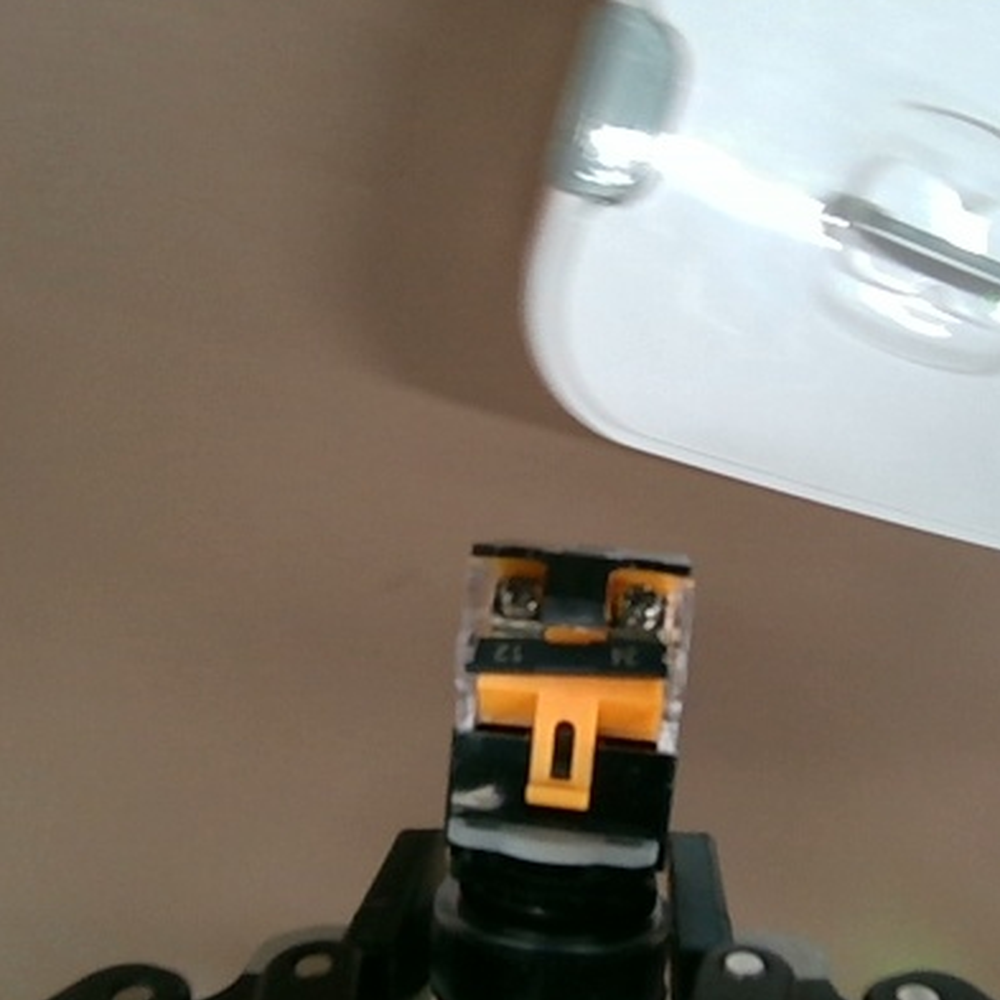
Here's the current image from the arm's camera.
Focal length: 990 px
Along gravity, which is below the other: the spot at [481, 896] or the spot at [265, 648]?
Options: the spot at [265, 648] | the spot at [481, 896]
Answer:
the spot at [265, 648]
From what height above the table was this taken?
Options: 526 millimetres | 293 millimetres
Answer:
526 millimetres
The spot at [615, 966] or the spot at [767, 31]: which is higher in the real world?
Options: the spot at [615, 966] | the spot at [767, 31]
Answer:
the spot at [615, 966]
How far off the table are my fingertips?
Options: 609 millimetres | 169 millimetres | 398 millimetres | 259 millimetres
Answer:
398 millimetres
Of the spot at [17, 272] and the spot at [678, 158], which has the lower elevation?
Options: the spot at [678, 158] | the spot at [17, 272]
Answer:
the spot at [17, 272]
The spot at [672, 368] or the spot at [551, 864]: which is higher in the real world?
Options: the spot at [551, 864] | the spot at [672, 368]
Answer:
the spot at [551, 864]
